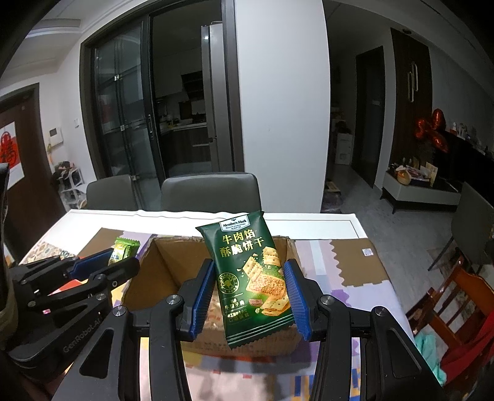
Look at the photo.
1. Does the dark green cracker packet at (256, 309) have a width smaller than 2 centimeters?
no
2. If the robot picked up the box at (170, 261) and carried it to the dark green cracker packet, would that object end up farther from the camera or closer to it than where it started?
closer
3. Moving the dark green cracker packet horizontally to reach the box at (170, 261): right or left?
left
